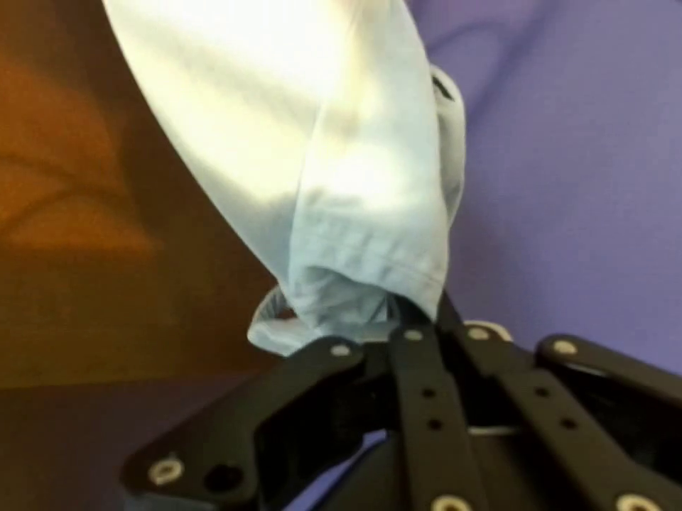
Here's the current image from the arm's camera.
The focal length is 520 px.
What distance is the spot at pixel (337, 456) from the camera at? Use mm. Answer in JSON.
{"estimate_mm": 121}
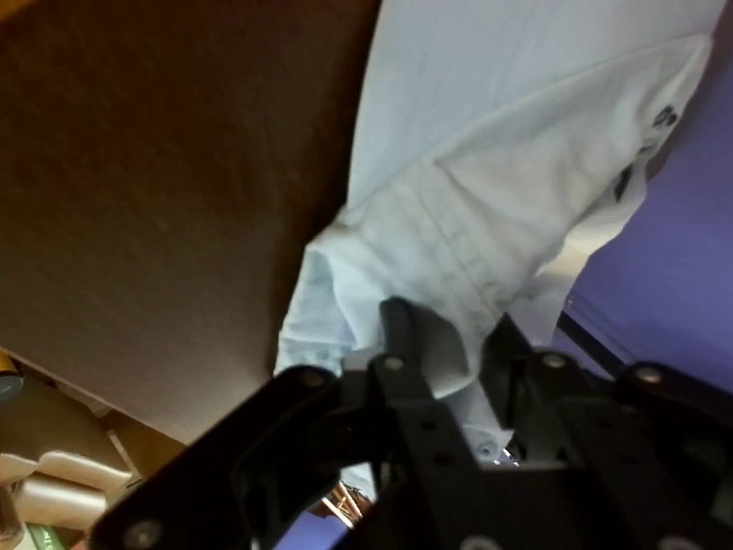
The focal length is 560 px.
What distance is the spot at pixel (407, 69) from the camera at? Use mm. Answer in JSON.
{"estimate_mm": 131}
